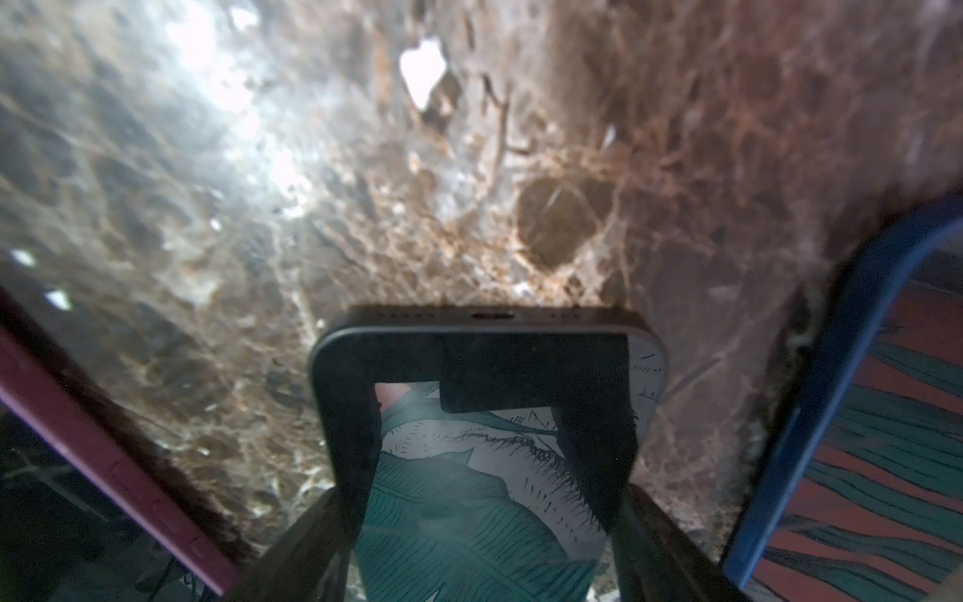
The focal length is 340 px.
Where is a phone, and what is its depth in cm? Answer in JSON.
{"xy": [486, 410], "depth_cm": 6.8}
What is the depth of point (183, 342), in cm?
6.9
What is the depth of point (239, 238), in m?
0.059
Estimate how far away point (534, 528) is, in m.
0.085
